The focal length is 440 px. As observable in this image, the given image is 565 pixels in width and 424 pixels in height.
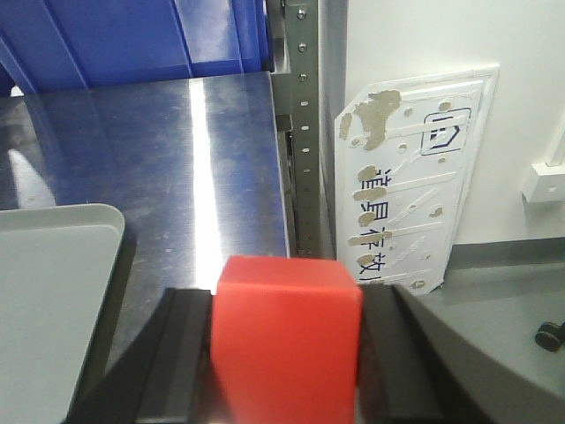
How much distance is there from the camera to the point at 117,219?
35.3cm

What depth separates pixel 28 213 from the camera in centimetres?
35.5

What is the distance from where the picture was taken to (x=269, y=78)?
54.2 centimetres

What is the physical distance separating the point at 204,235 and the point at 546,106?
79.7 centimetres

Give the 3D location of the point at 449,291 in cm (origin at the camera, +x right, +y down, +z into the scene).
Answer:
(44.9, 25.6, 118.0)

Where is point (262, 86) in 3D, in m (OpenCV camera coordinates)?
(-0.024, -0.133, 0.527)

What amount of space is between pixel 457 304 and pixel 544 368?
0.23 m

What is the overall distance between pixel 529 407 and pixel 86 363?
275 mm

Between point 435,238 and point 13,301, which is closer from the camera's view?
point 13,301

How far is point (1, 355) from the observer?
288 millimetres

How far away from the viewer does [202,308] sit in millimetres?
98

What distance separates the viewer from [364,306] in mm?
100

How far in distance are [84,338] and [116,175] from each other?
0.567 feet

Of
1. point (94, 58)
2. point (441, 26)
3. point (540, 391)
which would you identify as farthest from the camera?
point (441, 26)

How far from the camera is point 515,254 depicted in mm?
1165

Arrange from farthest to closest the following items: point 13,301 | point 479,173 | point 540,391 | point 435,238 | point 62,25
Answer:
point 435,238 → point 479,173 → point 62,25 → point 13,301 → point 540,391

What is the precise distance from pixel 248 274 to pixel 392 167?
0.83 meters

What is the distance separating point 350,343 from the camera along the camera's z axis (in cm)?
9.4

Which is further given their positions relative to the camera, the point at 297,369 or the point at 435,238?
the point at 435,238

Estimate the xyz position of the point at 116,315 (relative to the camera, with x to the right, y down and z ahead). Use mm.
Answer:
(-114, 82, 302)

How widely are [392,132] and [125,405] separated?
0.83 meters

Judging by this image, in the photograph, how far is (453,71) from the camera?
79.7 centimetres

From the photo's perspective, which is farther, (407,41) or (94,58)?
(407,41)
